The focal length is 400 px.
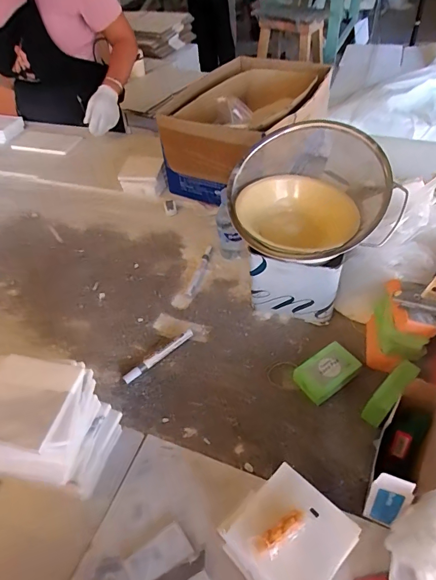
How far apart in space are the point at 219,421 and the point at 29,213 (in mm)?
785

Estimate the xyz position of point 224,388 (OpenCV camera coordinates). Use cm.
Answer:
(1.0, 16.4, 65.6)

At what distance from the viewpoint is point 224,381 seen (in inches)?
26.31

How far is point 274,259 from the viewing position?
0.63 metres

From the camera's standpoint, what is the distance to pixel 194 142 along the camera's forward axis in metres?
0.86

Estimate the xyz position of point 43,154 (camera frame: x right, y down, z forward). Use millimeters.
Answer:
(-554, -431, 1262)

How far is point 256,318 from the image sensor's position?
75.2cm

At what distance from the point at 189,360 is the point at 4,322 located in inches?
15.65

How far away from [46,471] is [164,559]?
18.3 cm

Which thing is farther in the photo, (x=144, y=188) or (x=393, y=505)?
(x=144, y=188)

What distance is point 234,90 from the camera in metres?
1.06

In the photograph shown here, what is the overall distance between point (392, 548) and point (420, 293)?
1.140ft

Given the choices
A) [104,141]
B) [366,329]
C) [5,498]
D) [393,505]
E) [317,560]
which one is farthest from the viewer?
[104,141]

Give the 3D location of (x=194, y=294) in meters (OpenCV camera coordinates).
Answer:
(-0.046, 0.010, 0.798)

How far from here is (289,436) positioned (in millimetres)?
591

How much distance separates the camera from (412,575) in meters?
0.39

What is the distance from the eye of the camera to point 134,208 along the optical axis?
3.322 feet

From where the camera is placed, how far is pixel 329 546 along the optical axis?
40.2 centimetres

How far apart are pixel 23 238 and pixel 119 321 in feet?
1.28

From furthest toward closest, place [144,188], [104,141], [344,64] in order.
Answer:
[344,64], [104,141], [144,188]

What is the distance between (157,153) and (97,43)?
1.616 ft

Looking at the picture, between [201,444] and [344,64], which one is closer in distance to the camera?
[201,444]
